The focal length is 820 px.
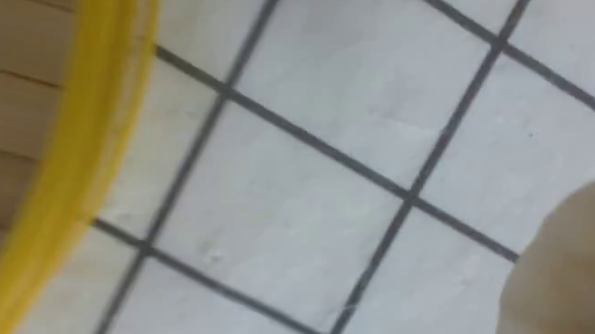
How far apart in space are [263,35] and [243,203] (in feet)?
0.123

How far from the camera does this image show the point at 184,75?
0.595 ft

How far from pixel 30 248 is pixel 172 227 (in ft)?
0.208

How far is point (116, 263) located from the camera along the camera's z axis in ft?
0.603

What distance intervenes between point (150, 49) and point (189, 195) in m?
0.033

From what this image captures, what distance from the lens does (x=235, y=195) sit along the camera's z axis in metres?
0.186

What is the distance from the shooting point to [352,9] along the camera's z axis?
0.186m

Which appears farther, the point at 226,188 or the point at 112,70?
the point at 226,188

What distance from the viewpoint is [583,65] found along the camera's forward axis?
195 millimetres

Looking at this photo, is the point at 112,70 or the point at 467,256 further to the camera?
the point at 467,256

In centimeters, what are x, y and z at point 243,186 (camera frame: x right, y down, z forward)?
(-1.2, 0.5, 18.6)

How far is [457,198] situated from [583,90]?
0.039 metres

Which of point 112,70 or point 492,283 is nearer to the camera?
point 112,70

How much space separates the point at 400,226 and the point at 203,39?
0.062m

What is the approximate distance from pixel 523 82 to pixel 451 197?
3.1 centimetres

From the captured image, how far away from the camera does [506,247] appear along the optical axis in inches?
7.77

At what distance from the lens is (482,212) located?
19.6cm

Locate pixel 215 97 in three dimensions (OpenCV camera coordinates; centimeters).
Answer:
(-1.8, -1.5, 18.3)

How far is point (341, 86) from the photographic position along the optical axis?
187mm

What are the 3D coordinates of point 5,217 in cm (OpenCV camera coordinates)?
(-5.4, 0.9, 15.2)

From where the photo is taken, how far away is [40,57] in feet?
0.489
